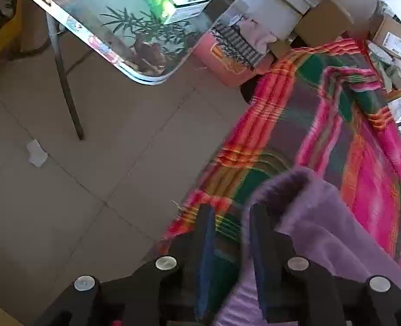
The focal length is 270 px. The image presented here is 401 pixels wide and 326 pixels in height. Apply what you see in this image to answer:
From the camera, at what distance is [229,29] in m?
0.999

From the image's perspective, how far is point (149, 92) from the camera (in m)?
1.012

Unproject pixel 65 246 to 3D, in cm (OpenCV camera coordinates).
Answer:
(-41.9, 26.0, 72.3)

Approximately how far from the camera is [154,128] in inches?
38.94

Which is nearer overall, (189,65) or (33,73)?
(33,73)

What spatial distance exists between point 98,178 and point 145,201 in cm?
17.6

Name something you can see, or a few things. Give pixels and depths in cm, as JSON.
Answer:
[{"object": "plaid sheet", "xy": [280, 119], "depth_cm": 26.2}, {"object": "purple garment", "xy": [324, 228], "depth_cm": 19.8}]

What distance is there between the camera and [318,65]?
31.0cm

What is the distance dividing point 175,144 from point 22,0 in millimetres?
792

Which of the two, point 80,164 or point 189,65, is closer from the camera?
point 80,164

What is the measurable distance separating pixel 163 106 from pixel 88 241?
572mm

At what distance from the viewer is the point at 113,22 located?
0.328 m

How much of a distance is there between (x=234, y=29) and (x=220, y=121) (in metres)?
0.402

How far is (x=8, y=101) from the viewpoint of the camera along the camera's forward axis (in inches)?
28.38

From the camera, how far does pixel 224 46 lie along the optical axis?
952 mm

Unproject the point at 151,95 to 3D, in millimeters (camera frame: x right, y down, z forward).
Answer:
(-193, -258, 1016)

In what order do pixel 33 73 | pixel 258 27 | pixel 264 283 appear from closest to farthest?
1. pixel 264 283
2. pixel 33 73
3. pixel 258 27

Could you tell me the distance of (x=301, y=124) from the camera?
0.260 meters
